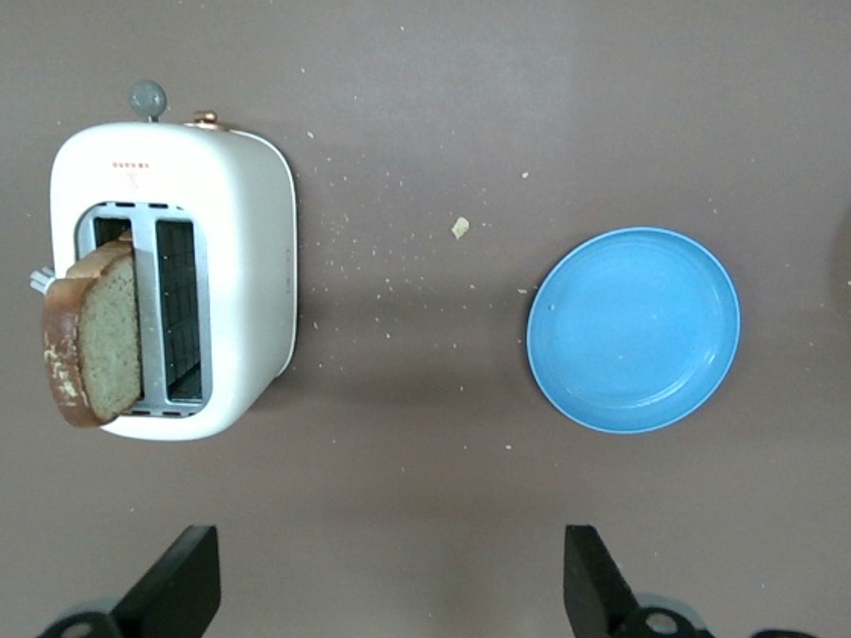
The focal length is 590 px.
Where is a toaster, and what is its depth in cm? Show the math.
Pixel: (201, 191)
Edges: (173, 124), (173, 439)
Size in the image = 439 - 124 = 315 px
Actual size ~ 21.6 cm
Distance from the camera = focal length * actual size / size in the image = 590 * 21.6 / 315 = 40.5 cm
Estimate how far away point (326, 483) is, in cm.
60.7
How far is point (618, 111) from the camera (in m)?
0.52
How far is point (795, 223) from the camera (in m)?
0.54
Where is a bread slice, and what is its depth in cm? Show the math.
Pixel: (89, 320)
Edges: (85, 256), (97, 424)
Size in the image = sqrt((97 - 85)**2 + (424 - 256)**2) = 168 px
Actual size ~ 10.4 cm
Distance from the camera = focal length * actual size / size in the image = 590 * 10.4 / 168 = 36.5 cm
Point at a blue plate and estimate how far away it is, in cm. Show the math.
Pixel: (634, 323)
Edges: (529, 330), (739, 330)
Size in the image = 739 - 529 = 210 px
Actual size ~ 19.5 cm
Distance from the camera = focal length * actual size / size in the image = 590 * 19.5 / 210 = 54.8 cm
